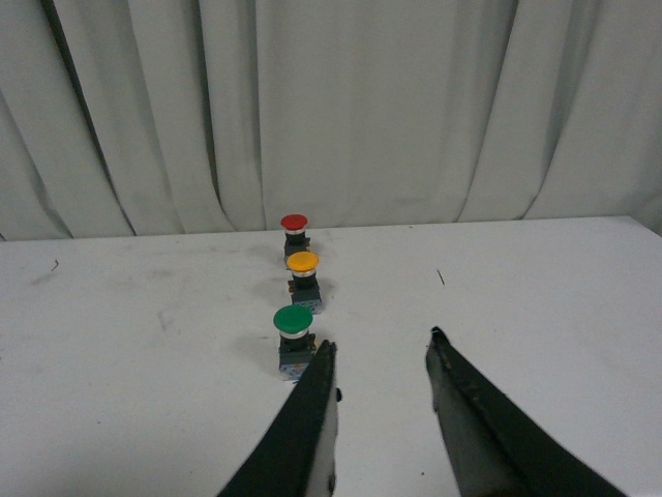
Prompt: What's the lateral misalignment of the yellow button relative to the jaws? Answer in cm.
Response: 4.4 left

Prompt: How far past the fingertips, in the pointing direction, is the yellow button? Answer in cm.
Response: 34.6

